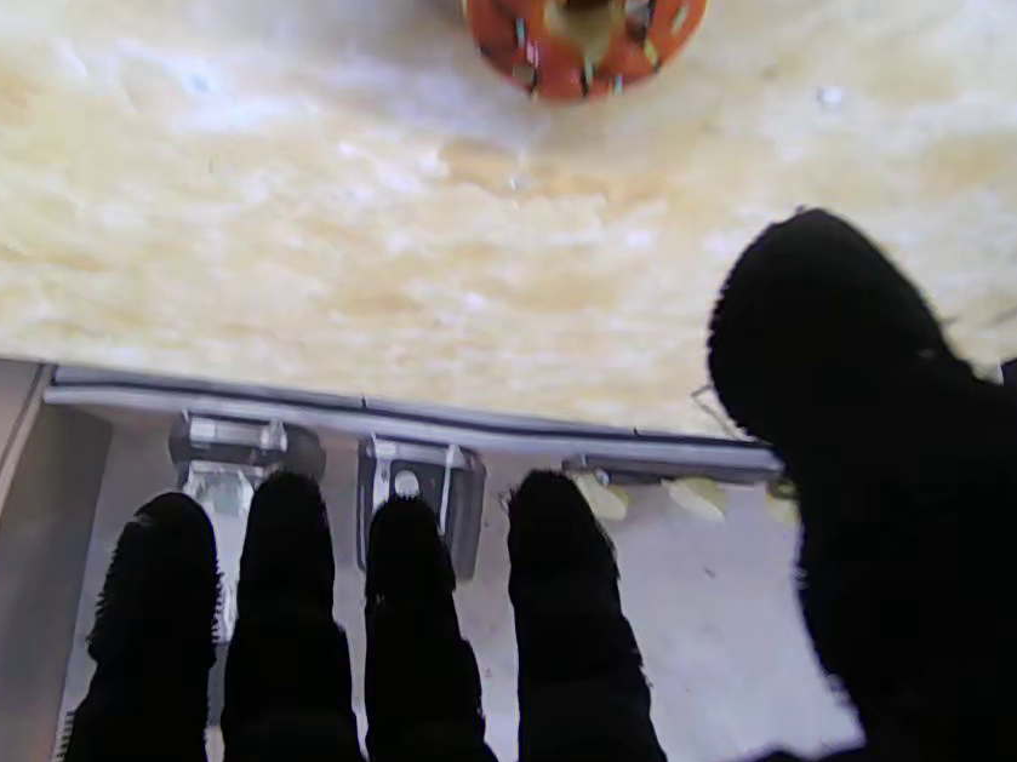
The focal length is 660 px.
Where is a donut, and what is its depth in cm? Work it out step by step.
Location: (575, 35)
Endpoints: (475, 39), (687, 39)
Size in the image = 687 − 475 = 212 px
Actual size ≈ 4.4 cm
Distance from the camera = focal length × actual size ÷ size in the image = 660 × 4.4 ÷ 212 = 13.7 cm
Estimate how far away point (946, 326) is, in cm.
29.5
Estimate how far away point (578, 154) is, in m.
0.20
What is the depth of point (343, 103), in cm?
19.0
